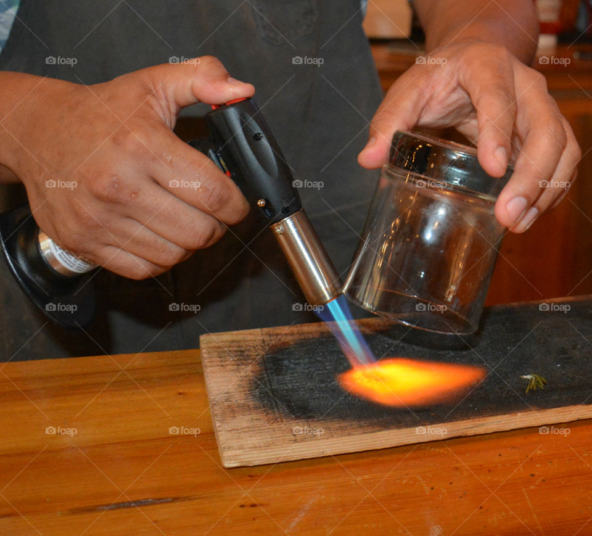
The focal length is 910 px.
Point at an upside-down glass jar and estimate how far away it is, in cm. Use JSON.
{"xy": [428, 237], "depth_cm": 47.2}
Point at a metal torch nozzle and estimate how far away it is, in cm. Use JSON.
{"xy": [308, 258], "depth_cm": 51.1}
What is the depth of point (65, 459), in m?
0.472
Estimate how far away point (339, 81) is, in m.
0.662
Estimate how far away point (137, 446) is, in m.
0.481
